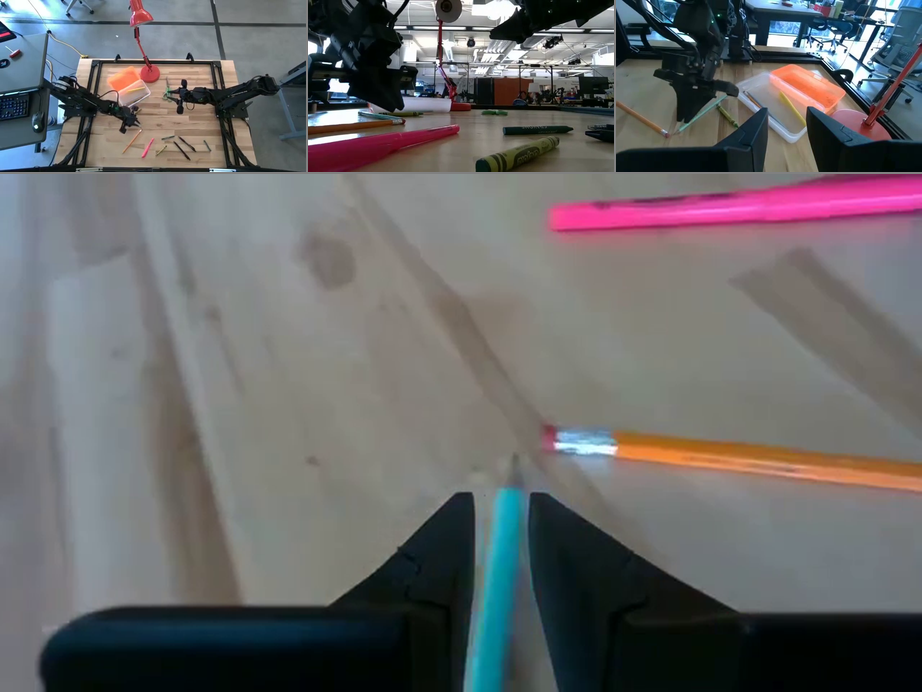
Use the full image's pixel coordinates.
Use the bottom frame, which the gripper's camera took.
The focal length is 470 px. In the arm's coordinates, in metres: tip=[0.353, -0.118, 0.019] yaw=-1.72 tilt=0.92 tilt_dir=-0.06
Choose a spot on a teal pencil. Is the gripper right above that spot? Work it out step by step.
Teal pencil: at (496, 584)
Going straight down, the gripper lands at: (510, 543)
Offset right in the image ≈ -0.004 m
Offset up in the image ≈ -0.011 m
Image right, in the arm's axes = (cos(yaw), sin(yaw)) = (cos(-1.72), sin(-1.72)) = (-0.149, -0.989)
Image up, in the arm's axes = (-sin(yaw), cos(yaw)) = (0.989, -0.149)
Move = offset right × image right + offset up × image up = -0.004 × (-0.149, -0.989) + (-0.011) × (0.989, -0.149) = (-0.010, 0.006) m
New position = tip + move = (0.353, -0.118) + (-0.010, 0.006) = (0.343, -0.112) m
Length of the move = √((-0.010)² + 0.006²) = 0.012 m
Lined up (within 0.02 m)? 0.012 < 0.02, so yes
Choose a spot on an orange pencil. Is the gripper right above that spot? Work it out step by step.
Orange pencil: at (721, 455)
Going straight down, the gripper lands at: (510, 543)
Offset right in the image ≈ 0.060 m
Offset up in the image ≈ 0.021 m
Image right, in the arm's axes = (cos(yaw), sin(yaw)) = (cos(-1.72), sin(-1.72)) = (-0.149, -0.989)
Image up, in the arm's axes = (-sin(yaw), cos(yaw)) = (0.989, -0.149)
Move = offset right × image right + offset up × image up = 0.060 × (-0.149, -0.989) + 0.021 × (0.989, -0.149) = (0.012, -0.062) m
New position = tip + move = (0.353, -0.118) + (0.012, -0.062) = (0.365, -0.180) m
Length of the move = √(0.012² + (-0.062)²) = 0.063 m
Lined up (within 0.02 m)? 0.063 ≥ 0.02, so no
